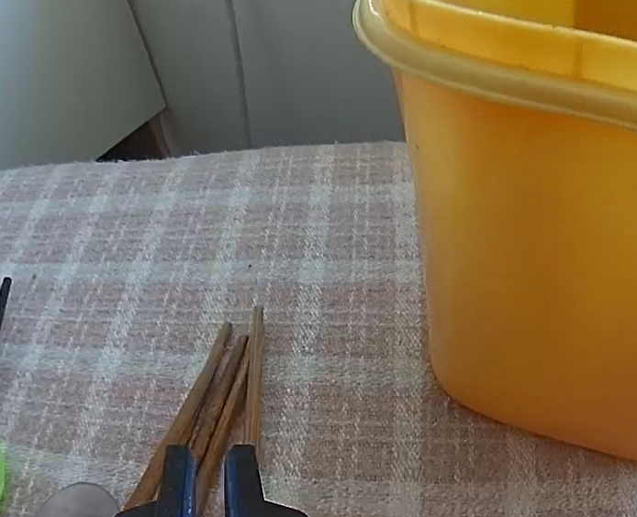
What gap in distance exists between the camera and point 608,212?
0.097 m

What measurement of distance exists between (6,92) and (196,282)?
1.123 ft

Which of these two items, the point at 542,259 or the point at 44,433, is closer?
the point at 542,259

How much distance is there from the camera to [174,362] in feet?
0.704

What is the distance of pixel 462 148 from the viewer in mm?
108

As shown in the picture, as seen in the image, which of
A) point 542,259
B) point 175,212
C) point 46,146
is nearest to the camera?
point 542,259

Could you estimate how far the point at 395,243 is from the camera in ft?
0.807

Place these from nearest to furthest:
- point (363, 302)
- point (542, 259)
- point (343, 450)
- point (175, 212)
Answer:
point (542, 259) < point (343, 450) < point (363, 302) < point (175, 212)

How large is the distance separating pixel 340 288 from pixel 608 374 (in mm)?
120

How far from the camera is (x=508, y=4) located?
6.55 inches

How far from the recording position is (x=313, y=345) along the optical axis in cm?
21.5

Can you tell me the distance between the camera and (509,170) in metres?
0.103

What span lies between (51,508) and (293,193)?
0.585 ft

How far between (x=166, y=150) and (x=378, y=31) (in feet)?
1.934

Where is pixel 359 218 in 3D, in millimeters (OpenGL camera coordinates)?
(19, 18, -259)

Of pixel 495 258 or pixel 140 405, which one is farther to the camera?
pixel 140 405

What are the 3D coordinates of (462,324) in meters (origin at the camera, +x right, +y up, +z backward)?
(0.041, -0.018, -0.157)

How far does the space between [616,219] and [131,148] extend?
59.6 centimetres

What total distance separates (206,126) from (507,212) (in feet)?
1.657

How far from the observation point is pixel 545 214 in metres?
0.106

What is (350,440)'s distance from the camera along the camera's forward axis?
187 mm

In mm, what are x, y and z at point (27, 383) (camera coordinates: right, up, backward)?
(-123, -52, -212)

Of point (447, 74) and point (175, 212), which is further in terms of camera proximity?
point (175, 212)
